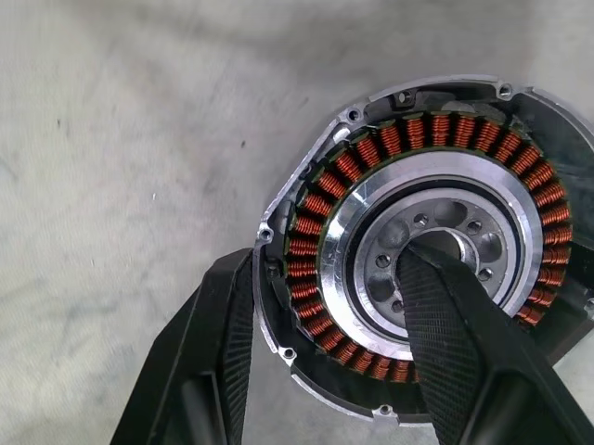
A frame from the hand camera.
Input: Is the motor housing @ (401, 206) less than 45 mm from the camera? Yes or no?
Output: No
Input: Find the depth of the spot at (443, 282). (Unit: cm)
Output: The camera is 7.4 cm from the spot at (443, 282).
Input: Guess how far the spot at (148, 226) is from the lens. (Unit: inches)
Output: Around 4.3 in.
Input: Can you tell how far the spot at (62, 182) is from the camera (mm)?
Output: Roughly 104 mm from the viewpoint.
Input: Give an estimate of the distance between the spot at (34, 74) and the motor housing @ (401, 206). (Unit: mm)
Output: Close to 107 mm.
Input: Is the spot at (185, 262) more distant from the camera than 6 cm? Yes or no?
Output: Yes
